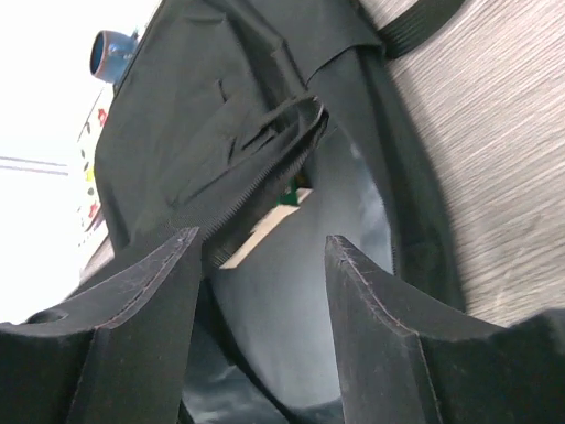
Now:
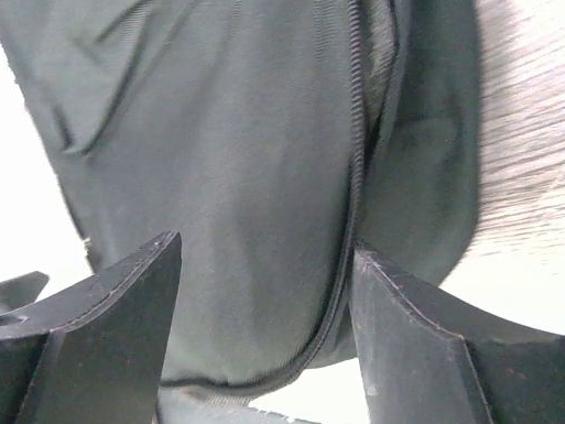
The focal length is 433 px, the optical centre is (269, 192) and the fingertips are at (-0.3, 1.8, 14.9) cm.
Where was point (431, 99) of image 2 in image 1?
[419, 231]
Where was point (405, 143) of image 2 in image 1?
[409, 259]
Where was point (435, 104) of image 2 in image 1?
[422, 233]
